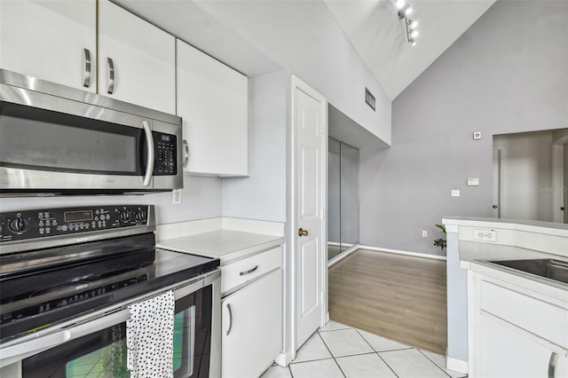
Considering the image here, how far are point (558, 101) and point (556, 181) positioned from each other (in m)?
1.27

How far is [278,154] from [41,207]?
1.32 m

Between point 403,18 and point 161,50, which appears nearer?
point 161,50

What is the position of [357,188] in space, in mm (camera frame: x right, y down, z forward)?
(1544, -9, 5488)

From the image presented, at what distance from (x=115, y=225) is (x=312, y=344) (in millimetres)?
1726

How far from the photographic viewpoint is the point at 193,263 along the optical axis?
1222 mm

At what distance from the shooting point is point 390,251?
16.9 feet

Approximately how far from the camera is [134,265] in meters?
1.20

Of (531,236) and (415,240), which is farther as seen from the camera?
(415,240)

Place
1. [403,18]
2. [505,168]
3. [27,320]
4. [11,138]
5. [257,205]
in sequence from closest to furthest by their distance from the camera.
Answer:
[27,320] < [11,138] < [257,205] < [403,18] < [505,168]

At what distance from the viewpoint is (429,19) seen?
3479 mm

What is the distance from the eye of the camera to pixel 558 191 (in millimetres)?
4168

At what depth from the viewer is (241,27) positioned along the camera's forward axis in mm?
1482

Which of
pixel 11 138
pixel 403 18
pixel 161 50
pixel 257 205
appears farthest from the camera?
pixel 403 18

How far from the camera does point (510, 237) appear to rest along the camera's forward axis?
1689 millimetres

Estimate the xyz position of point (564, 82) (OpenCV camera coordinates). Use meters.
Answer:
(4.09, -1.56, 3.80)

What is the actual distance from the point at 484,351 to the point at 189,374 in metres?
1.44

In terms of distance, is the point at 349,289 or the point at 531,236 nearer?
the point at 531,236

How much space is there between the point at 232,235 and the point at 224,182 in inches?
19.7

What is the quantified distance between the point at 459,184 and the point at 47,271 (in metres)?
5.31

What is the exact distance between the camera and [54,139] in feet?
3.31

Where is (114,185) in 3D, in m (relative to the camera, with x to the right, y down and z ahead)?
(-0.77, -0.01, 1.18)

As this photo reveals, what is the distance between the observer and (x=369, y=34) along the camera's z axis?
3109mm
